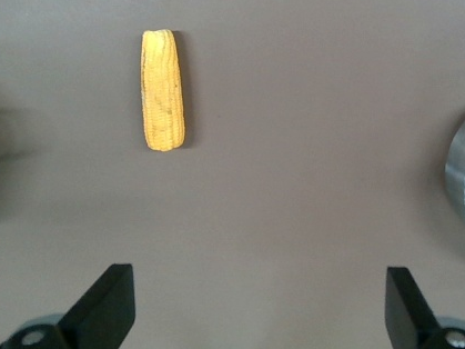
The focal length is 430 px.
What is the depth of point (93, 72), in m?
0.580
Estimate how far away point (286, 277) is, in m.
0.641
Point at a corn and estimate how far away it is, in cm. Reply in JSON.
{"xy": [162, 105], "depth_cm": 54.6}
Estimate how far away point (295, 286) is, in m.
0.644
